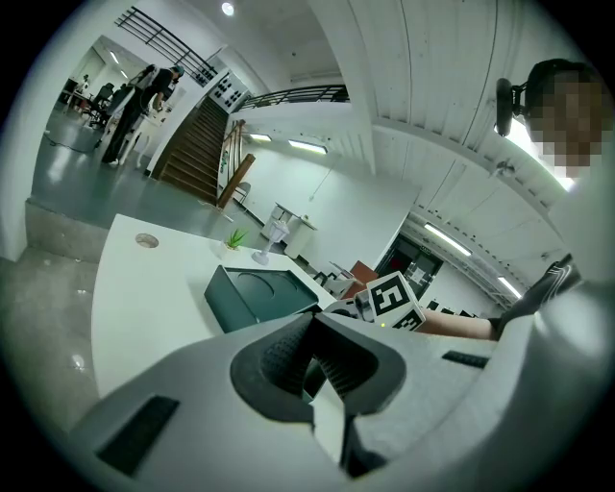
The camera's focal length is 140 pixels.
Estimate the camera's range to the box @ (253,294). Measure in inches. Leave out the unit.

9.8

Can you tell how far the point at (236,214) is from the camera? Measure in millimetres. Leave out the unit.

3304

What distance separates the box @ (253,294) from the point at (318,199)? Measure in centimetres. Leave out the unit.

309.0

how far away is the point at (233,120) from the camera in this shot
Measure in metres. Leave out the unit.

3.612

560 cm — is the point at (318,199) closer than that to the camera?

yes

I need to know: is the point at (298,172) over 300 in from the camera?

no

